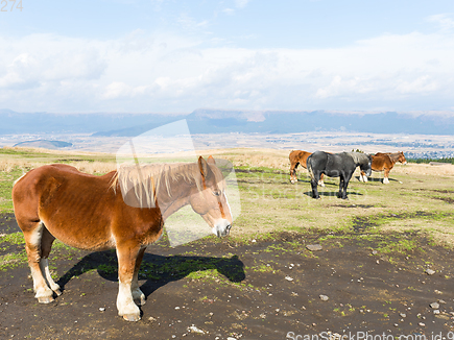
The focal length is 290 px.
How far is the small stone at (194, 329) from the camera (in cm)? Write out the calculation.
Endpoints: (187, 329), (203, 331)
Real size ≈ 27.2 cm
Apparent size = √((203 − 187)² + (331 − 329)²) = 16 px
Distance = focal length × real size ÷ apparent size = 290 × 27.2 ÷ 16 = 493.0 cm
